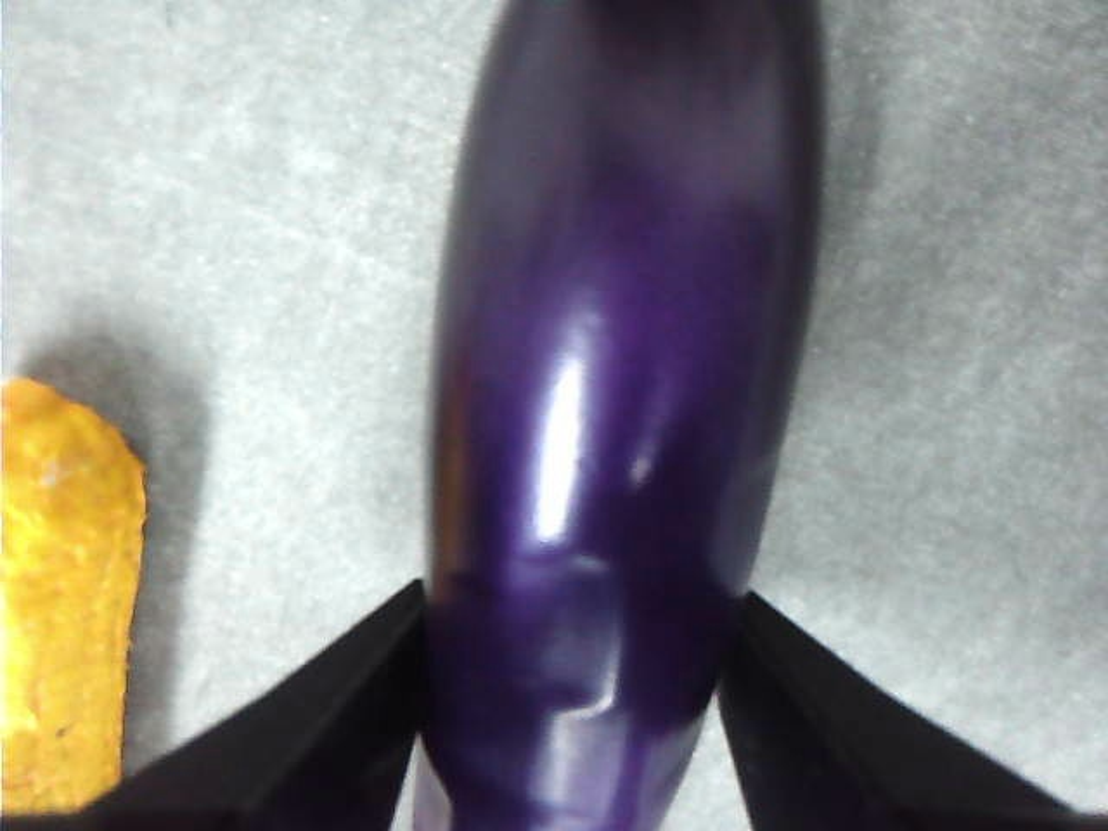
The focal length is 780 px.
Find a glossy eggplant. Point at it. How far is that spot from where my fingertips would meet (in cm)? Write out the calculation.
Where the fingertips would meet: at (574, 600), depth: about 12.3 cm
Glossy eggplant: at (624, 399), depth: about 7.6 cm
Forward = object depth - fingertip depth = 7.6 - 12.3 = -4.7 cm
Right of the fingertips: about 0.4 cm
Down from the fingertips: about -3.1 cm
Distance = sqrt(forward^2 + right^2 + down^2) = sqrt((-4.7)^2 + 0.4^2 + (-3.1)^2) = 5.6 cm
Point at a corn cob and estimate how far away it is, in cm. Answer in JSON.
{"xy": [61, 591], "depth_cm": 12.3}
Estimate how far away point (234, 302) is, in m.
0.135
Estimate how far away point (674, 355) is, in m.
0.075
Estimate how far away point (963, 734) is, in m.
0.132
